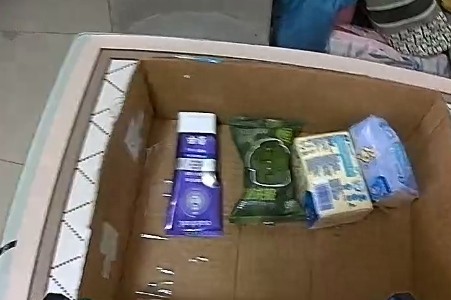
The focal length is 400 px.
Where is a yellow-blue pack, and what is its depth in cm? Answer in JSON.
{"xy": [333, 180], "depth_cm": 40.2}
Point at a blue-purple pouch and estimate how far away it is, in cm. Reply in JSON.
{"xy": [195, 183], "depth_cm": 43.3}
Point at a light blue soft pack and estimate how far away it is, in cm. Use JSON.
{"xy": [386, 160], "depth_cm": 40.0}
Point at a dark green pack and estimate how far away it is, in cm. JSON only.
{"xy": [264, 170], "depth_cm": 41.4}
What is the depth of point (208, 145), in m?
0.445
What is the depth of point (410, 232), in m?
0.428
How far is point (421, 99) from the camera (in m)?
0.395
